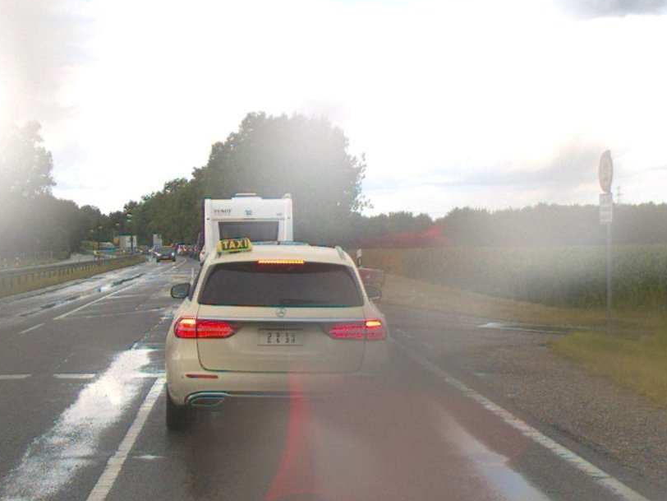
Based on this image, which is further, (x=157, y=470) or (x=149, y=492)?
(x=157, y=470)

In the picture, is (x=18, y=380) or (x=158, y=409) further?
(x=18, y=380)

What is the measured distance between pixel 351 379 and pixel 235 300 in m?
1.03

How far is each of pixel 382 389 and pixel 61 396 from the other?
4.23 meters

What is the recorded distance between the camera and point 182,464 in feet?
29.9

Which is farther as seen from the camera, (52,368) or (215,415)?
(52,368)

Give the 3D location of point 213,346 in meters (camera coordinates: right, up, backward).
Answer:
(-0.90, -0.69, -9.91)

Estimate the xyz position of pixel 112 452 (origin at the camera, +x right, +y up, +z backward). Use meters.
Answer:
(-1.57, -1.37, -9.42)

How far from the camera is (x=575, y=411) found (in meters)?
12.6

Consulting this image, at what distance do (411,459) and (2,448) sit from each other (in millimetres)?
2994

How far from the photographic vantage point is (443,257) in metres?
66.5

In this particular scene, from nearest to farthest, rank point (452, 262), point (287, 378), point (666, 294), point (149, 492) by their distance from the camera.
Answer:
point (149, 492), point (287, 378), point (666, 294), point (452, 262)

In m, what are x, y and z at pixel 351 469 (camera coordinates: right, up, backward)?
(0.13, -1.47, -9.42)

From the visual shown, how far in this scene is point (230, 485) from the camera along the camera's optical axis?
814 cm

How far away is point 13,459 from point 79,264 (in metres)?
70.8

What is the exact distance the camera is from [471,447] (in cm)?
981

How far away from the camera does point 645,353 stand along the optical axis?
2023 centimetres

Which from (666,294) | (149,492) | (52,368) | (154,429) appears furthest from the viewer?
(666,294)

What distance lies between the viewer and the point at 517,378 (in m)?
15.6

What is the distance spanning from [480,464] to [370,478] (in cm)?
84

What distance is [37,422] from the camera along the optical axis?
11.0 meters

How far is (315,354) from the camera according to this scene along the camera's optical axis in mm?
9907

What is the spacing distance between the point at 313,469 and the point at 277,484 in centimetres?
101
